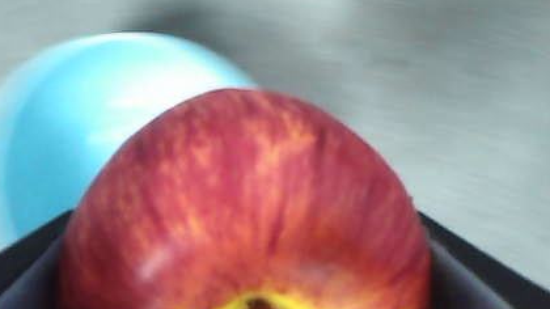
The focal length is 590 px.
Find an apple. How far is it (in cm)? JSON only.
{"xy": [246, 242], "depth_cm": 9.1}
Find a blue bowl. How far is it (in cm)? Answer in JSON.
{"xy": [60, 115], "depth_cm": 26.8}
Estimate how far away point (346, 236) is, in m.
0.094
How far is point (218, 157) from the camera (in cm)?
9.4
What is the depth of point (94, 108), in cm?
28.1
